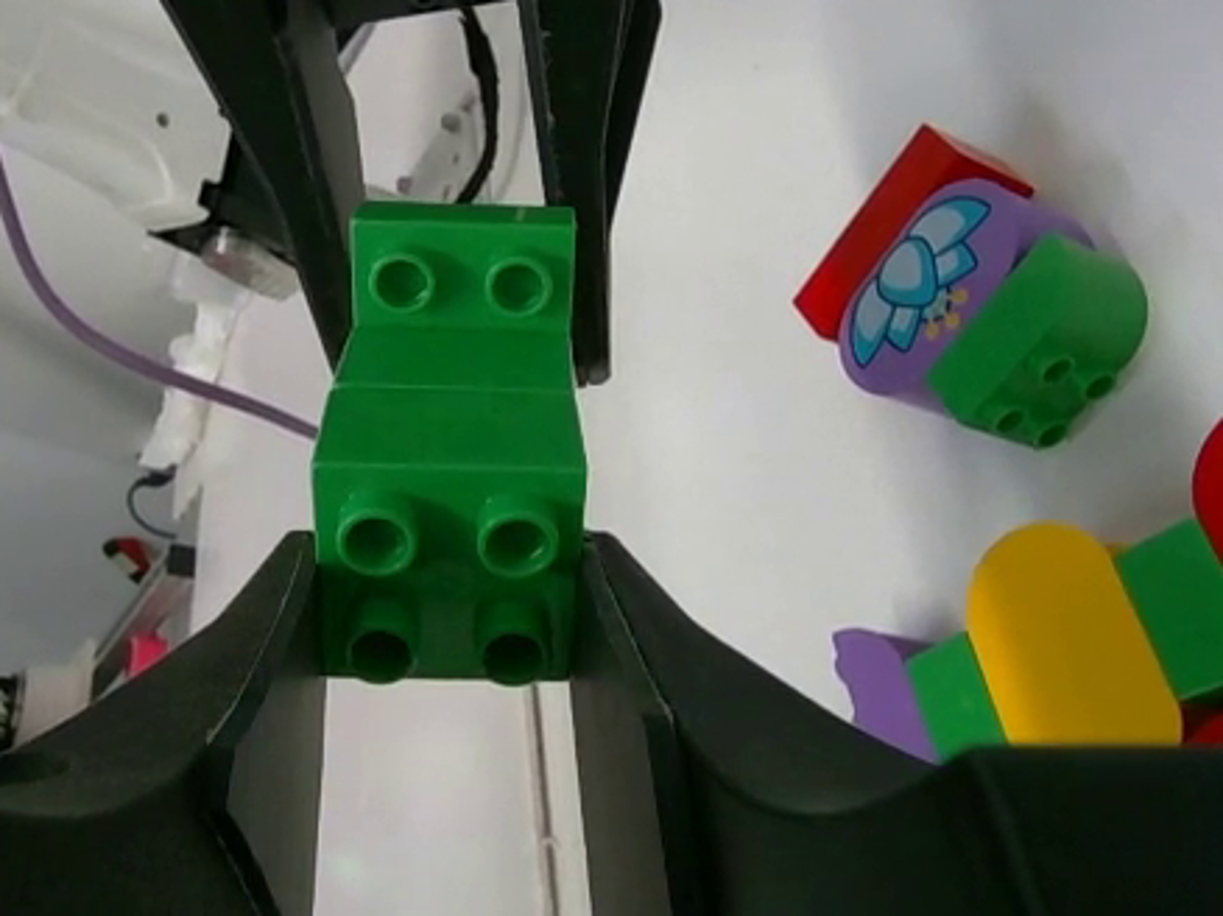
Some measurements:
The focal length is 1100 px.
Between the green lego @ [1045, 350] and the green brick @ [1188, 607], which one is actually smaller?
The green brick
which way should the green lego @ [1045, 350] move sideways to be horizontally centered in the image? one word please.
Left
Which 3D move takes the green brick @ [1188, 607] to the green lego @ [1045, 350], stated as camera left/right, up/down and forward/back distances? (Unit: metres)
0.005 m left, then 0.052 m up, then 0.045 m forward
